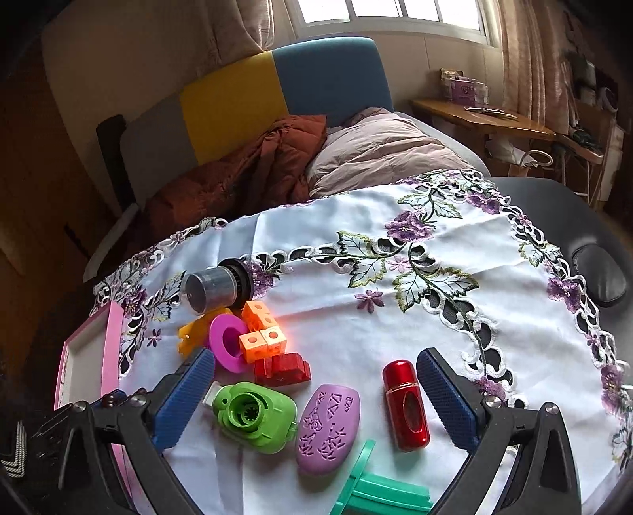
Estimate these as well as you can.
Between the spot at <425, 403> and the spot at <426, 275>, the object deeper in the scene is the spot at <426, 275>.
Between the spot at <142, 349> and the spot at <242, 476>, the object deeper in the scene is the spot at <142, 349>.
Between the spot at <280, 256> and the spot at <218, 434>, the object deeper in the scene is the spot at <280, 256>.
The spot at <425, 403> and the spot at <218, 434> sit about 17.8 cm from each other.
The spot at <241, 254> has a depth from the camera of 32.8 cm.
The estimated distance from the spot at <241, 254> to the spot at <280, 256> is 6.2 cm.
